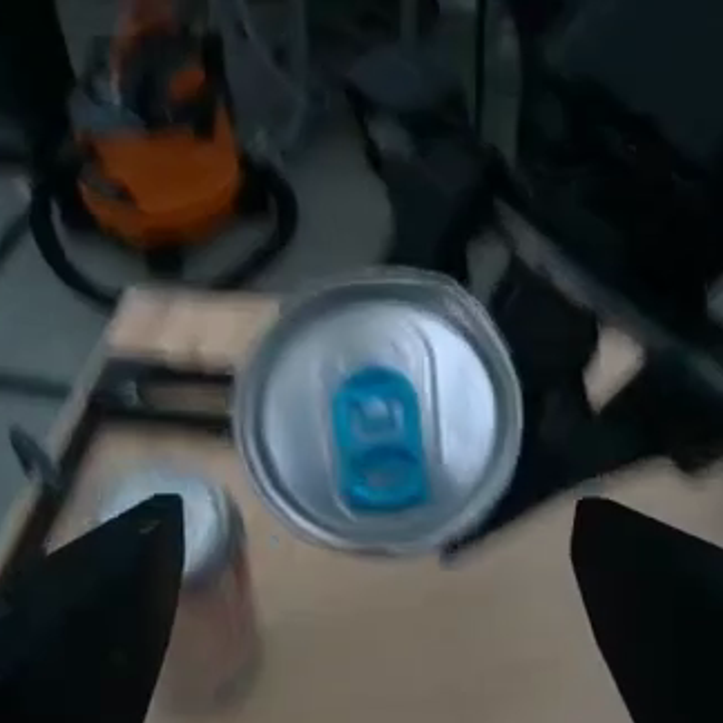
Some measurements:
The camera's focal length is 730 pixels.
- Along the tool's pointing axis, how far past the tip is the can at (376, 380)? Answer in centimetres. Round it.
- About 3 centimetres.
